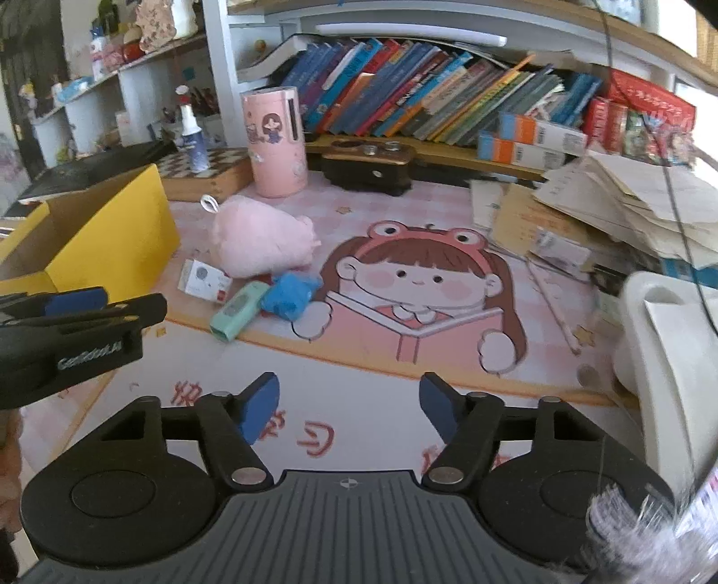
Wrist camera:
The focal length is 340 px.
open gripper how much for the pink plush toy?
around 7 centimetres
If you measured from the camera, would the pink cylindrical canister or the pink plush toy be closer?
the pink plush toy
